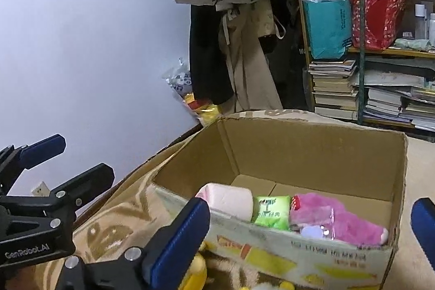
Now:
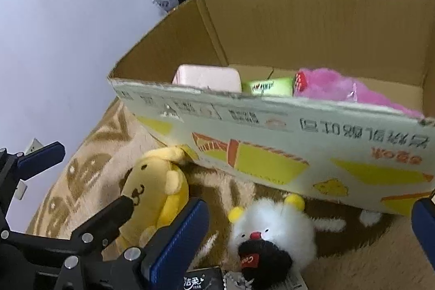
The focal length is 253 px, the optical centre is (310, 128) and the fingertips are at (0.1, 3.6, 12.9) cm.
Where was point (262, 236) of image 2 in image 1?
out of view
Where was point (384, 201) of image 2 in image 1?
[349, 289]
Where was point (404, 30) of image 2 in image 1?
[376, 163]
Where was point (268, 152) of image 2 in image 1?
[270, 255]
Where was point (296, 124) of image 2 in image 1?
[289, 243]
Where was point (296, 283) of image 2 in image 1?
out of view
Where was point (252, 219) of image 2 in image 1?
out of view
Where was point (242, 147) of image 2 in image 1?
[253, 249]
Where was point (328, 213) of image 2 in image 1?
out of view
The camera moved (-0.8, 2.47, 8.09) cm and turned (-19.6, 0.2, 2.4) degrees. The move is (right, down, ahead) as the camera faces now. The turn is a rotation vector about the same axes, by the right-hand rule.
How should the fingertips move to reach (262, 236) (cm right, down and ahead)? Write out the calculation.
In image 1: out of view, so can't triangulate
Depth: about 15.1 cm
Right of the camera: about -3.1 cm
Down from the camera: about 6.9 cm
Offset = (right, down, depth) - fingertips = (-3.1, 6.9, 15.1) - (0.1, 3.6, 12.9) = (-3.2, 3.3, 2.2) cm
If I closed now, would that point be between the fingertips? no
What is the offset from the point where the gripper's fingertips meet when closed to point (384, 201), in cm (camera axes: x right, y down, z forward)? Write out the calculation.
In image 1: (349, 289)
Lens distortion: too large to triangulate
Depth: about 15.6 cm
Right of the camera: about 4.8 cm
Down from the camera: about 4.8 cm
Offset = (right, down, depth) - fingertips = (4.8, 4.8, 15.6) - (0.1, 3.6, 12.9) = (4.7, 1.2, 2.7) cm
If I closed now, would that point be between the fingertips? no
